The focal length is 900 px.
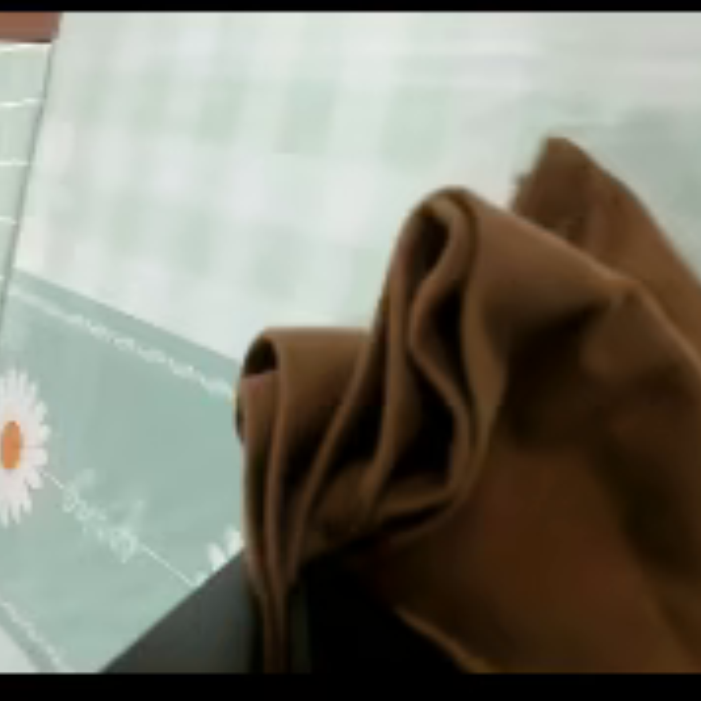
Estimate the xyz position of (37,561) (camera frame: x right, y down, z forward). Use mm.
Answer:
(-236, 159, 658)

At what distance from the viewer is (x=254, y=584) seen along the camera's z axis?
6.41 inches

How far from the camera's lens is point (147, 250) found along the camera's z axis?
604mm

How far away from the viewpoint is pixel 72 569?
2.041 ft

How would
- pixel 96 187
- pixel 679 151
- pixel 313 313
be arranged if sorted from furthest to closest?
pixel 96 187, pixel 313 313, pixel 679 151

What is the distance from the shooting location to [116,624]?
578mm

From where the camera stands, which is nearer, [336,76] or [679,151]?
[679,151]

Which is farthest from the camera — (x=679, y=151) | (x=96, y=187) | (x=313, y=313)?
(x=96, y=187)

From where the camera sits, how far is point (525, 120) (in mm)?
406

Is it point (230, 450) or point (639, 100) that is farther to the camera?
point (230, 450)

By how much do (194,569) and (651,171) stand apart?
0.332 m

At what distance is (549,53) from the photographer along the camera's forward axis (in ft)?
1.318

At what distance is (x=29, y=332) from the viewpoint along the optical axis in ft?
2.323

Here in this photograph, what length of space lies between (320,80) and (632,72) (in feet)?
0.601

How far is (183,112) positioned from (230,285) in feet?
0.437

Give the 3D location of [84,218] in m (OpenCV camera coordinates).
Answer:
(-0.199, -0.099, 0.667)

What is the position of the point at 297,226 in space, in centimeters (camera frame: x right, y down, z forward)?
(-3.0, -6.9, 50.2)

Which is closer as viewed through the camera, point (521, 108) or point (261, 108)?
point (521, 108)

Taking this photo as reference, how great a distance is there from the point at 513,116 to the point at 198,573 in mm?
308

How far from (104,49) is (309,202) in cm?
27.3

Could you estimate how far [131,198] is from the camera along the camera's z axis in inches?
24.57

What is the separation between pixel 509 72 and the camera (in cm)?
41.5

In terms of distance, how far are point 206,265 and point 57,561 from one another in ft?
0.837
